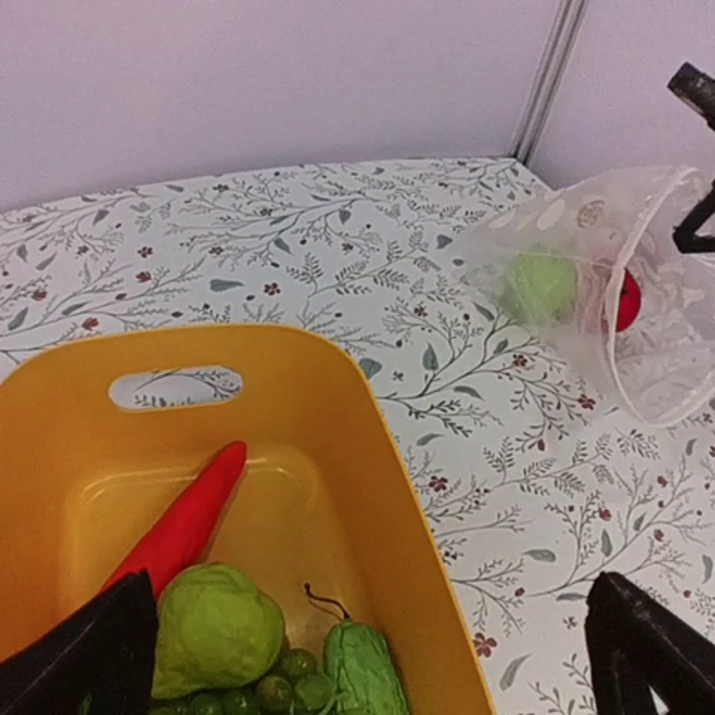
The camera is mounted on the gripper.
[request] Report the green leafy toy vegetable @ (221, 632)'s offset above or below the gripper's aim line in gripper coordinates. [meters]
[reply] 0.120 m down
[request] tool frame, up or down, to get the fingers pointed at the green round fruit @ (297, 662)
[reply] Down
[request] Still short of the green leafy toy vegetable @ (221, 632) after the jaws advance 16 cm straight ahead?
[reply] No
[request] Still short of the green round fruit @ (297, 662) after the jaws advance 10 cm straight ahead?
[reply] No
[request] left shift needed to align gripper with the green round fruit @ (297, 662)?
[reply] Yes
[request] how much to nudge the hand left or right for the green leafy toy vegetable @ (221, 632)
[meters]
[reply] 0.071 m to the left
